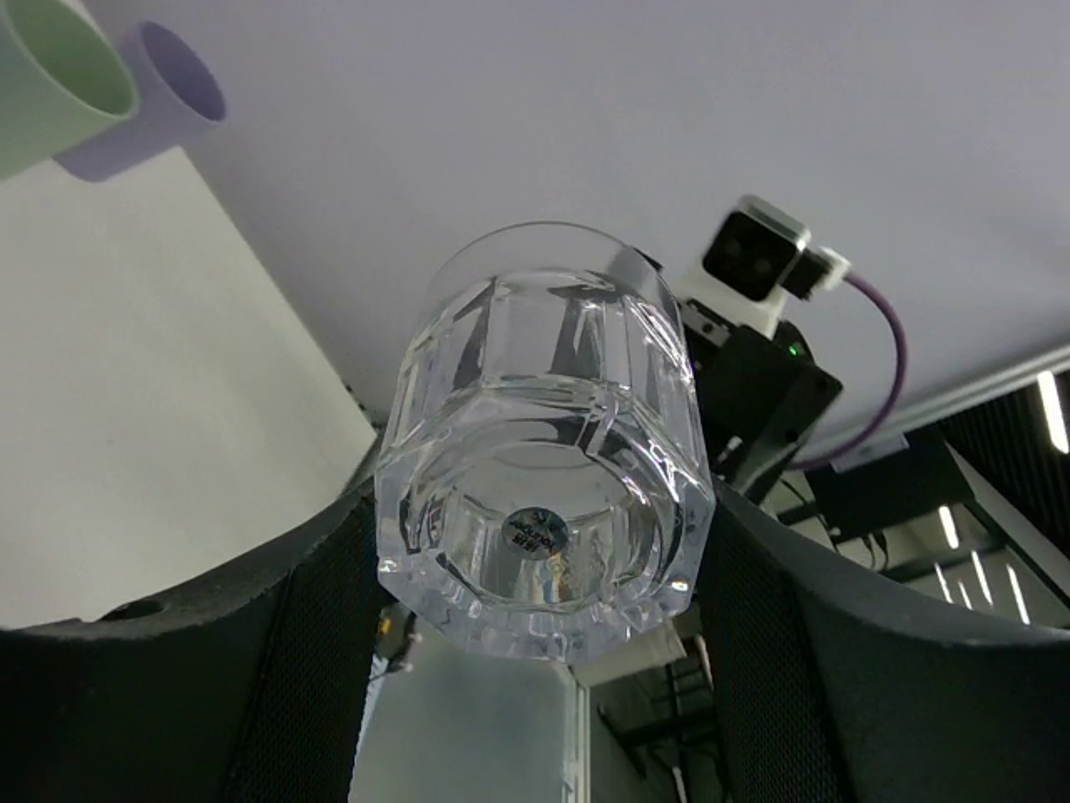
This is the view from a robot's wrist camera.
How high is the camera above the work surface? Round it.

approximately 40cm

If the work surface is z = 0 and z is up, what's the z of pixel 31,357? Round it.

approximately 0cm

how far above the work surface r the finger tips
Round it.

approximately 36cm

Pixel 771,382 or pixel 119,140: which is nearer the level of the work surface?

pixel 119,140

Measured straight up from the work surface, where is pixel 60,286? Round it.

approximately 0cm

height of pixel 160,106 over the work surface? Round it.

approximately 11cm

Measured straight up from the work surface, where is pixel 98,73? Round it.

approximately 11cm

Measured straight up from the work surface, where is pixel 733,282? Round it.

approximately 43cm

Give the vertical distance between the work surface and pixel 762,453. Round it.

approximately 41cm

